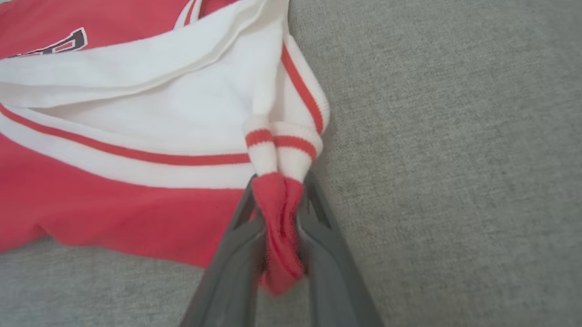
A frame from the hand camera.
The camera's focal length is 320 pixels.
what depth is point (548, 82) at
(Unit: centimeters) Approx. 11.1 cm.
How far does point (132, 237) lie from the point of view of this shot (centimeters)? Approx. 11.7 cm.
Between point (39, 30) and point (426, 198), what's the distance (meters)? Approx. 0.259 m.
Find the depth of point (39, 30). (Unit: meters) Approx. 0.213 m.
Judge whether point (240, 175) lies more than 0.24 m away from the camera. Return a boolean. False
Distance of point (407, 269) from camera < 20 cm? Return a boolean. True
